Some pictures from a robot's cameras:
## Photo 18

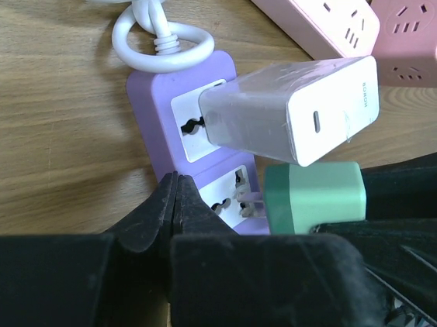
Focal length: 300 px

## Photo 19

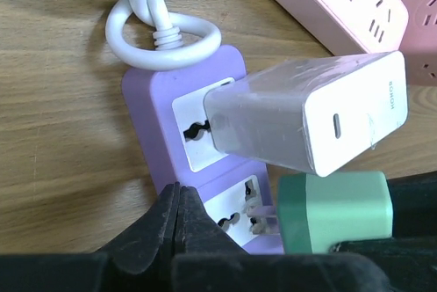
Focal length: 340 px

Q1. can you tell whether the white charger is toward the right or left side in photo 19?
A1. Right.

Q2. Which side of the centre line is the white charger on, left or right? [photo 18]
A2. Right.

